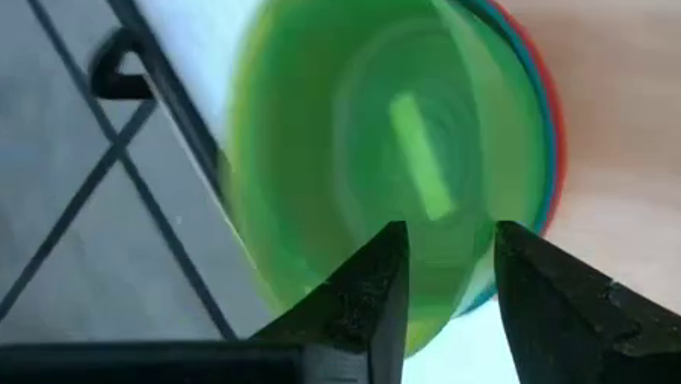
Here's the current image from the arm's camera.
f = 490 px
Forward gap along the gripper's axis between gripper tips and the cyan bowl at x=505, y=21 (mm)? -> about 50 millimeters
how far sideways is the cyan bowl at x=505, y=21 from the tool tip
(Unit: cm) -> 1.8 centimeters right
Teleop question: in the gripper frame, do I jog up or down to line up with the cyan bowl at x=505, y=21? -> up
